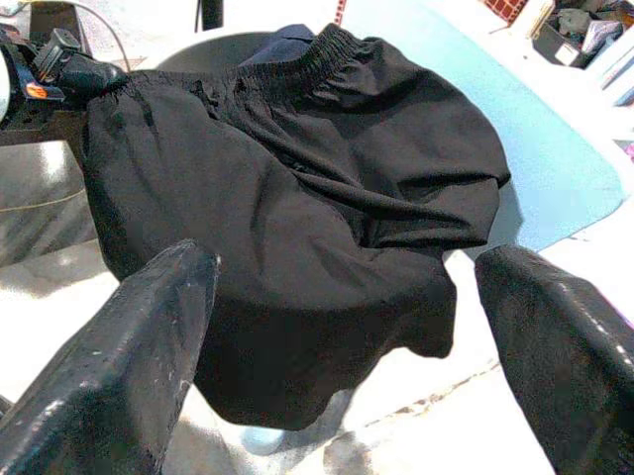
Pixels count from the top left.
Estimate the real-world distance between the whole garment near (297, 197) and the spot at pixel (389, 202). I need it in centimetres. Just the number. Answer: 7.6
Distance between the spot at pixel (427, 176) and the spot at pixel (601, 337) please
I need it in centimetres. Just the number. Answer: 30.2
For the spot at pixel (542, 327) and the whole garment near (297, 197), whose distance to the camera is larger? Answer: whole garment near (297, 197)
Give an estimate of the distance between the spot at pixel (60, 108) and the spot at pixel (552, 445). I need it in centimetres. Just the number. Answer: 36.1
For this image, determine the depth of the spot at pixel (571, 435). I need it in centimetres. Just the number. Answer: 6.9
How far apart are the spot at pixel (571, 435) and the spot at pixel (542, 327) in real space, point to point? I need it in centimetres. Just the number. Answer: 1.9
